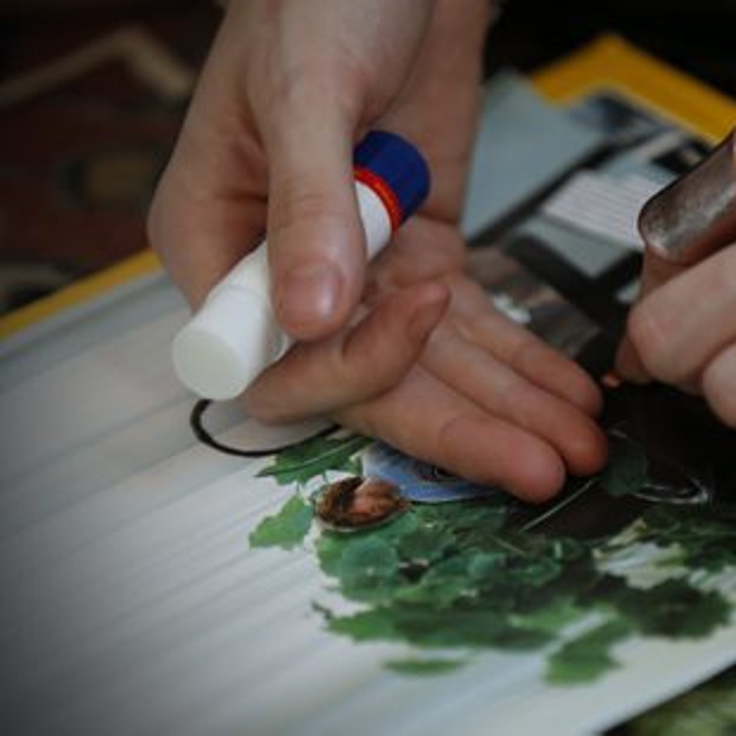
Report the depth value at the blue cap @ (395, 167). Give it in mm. 554
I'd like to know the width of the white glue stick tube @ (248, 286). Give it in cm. 2.5
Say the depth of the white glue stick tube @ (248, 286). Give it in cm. 51.5
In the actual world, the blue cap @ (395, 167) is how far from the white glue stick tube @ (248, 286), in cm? 6.0
